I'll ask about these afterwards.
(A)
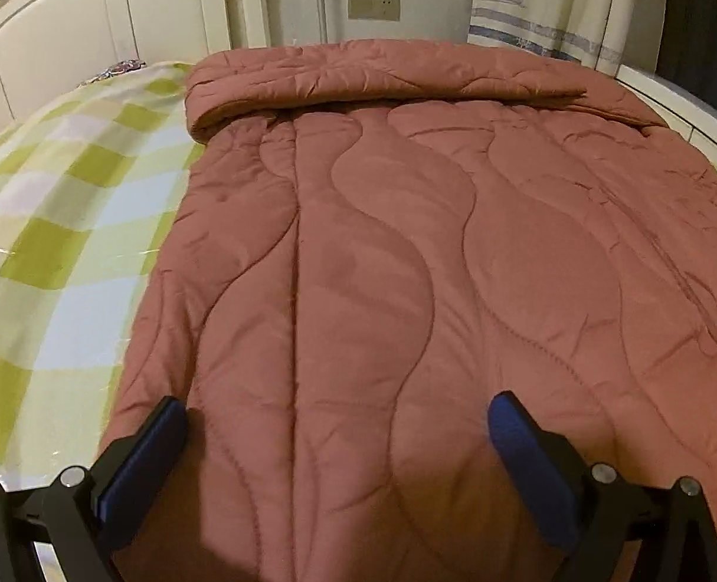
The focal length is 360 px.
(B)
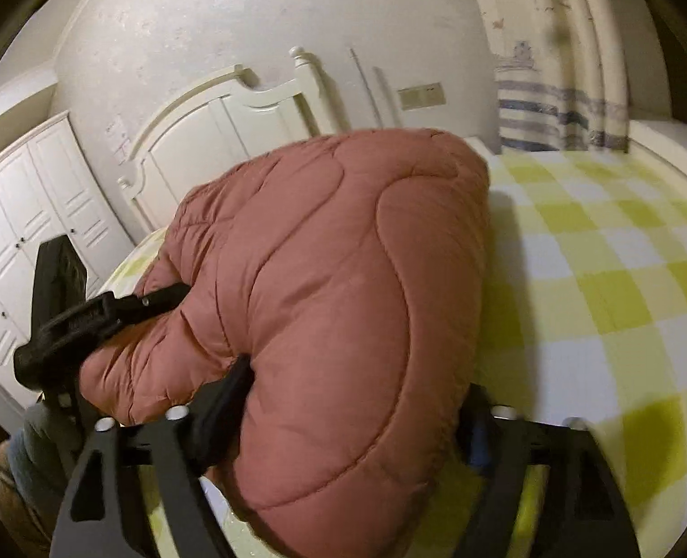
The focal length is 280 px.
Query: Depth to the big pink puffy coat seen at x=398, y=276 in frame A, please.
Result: approx. 14.0 cm
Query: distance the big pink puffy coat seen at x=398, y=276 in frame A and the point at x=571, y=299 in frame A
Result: approx. 7.4 cm
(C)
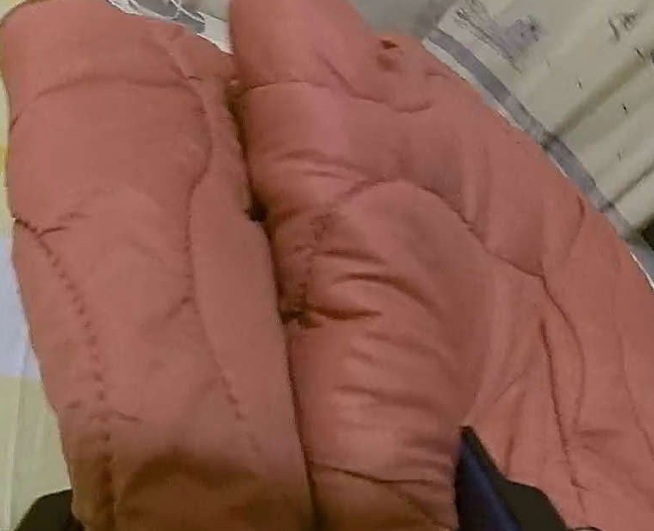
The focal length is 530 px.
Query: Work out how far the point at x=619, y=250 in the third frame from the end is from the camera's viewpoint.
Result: approx. 15.0 cm
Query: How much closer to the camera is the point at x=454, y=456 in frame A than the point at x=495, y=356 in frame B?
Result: 4.8 cm
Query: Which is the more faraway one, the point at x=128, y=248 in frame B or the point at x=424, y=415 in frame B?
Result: the point at x=128, y=248 in frame B
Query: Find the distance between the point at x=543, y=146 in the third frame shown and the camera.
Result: approx. 76.9 cm
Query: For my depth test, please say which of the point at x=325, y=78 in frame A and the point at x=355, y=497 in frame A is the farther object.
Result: the point at x=325, y=78 in frame A
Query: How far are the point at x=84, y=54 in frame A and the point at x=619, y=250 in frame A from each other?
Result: approx. 144.3 cm
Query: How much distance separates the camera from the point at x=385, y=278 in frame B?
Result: approx. 9.6 cm
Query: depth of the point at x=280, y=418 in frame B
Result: approx. 7.5 cm
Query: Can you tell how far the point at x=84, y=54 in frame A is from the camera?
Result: approx. 76.0 cm
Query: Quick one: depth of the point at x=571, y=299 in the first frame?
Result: approx. 13.2 cm
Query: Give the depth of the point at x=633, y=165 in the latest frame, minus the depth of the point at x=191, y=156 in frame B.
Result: -56.2 cm
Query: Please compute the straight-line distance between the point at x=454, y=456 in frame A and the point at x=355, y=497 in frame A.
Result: approx. 3.0 cm
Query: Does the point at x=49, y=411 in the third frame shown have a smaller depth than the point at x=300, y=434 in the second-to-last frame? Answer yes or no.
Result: no
